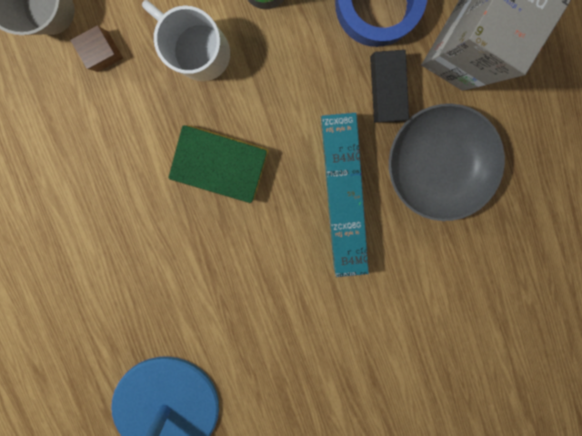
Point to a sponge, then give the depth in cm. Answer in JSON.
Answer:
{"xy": [217, 163], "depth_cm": 68.6}

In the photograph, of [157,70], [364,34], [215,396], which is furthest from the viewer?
[215,396]

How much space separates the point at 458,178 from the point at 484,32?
0.254 m

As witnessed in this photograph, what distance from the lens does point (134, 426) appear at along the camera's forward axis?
765mm

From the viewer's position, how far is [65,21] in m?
0.671

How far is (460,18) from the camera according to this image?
602 millimetres

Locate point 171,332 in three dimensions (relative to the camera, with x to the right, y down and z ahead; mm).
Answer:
(-162, 156, 759)

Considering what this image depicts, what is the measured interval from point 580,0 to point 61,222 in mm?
730

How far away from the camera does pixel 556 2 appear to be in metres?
0.493

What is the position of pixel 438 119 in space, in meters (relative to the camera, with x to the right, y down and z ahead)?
(0.190, -0.127, 0.698)

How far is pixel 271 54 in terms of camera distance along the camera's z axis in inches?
27.58

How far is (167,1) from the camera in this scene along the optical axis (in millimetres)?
692

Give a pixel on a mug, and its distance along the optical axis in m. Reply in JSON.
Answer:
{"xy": [190, 42], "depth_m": 0.696}

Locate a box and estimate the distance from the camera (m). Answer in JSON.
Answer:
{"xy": [345, 193], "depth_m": 0.679}

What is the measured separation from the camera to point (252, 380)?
76.8 centimetres

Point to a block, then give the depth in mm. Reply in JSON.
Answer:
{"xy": [389, 85], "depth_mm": 661}

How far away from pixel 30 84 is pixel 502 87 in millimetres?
601

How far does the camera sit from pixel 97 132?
2.357ft

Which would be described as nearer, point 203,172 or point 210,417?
point 203,172

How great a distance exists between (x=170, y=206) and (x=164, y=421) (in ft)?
0.920
